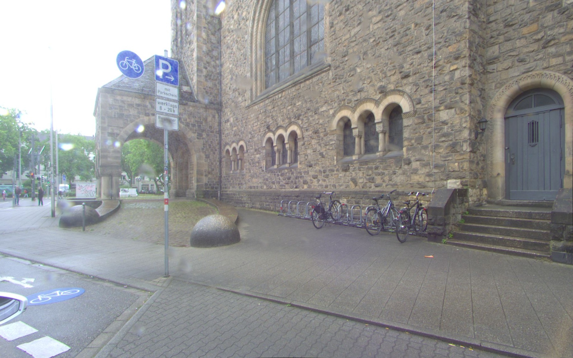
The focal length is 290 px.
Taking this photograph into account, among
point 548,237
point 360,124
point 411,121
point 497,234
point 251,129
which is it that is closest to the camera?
point 548,237

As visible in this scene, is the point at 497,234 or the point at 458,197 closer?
the point at 497,234

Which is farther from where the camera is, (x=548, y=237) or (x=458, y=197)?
(x=458, y=197)

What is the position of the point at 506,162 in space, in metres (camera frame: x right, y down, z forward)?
(5.88, -0.58, 7.84)

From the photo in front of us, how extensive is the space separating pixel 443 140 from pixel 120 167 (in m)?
16.6

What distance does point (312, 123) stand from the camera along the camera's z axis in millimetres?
12450

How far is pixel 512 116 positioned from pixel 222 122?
16549 millimetres

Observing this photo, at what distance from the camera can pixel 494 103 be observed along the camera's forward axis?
308 inches

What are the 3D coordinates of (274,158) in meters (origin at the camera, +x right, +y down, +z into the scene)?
(-0.69, -1.34, 15.79)

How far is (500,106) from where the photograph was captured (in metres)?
7.76

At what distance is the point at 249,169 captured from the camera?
56.0 ft

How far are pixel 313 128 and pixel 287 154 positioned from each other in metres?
2.46

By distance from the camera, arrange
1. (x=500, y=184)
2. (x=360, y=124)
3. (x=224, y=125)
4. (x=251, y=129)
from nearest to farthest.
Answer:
1. (x=500, y=184)
2. (x=360, y=124)
3. (x=251, y=129)
4. (x=224, y=125)

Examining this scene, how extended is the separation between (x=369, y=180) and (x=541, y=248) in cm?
501

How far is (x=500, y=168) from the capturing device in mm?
7771

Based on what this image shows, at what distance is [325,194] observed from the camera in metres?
11.6

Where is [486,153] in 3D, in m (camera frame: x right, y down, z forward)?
(5.42, -0.81, 7.94)

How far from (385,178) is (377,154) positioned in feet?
2.86

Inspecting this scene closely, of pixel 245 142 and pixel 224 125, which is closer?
pixel 245 142

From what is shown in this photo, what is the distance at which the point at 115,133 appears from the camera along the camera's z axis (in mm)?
16875

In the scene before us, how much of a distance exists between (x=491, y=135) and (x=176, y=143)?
20388 millimetres

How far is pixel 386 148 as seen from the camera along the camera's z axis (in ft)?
31.9

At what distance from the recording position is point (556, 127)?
7039 mm
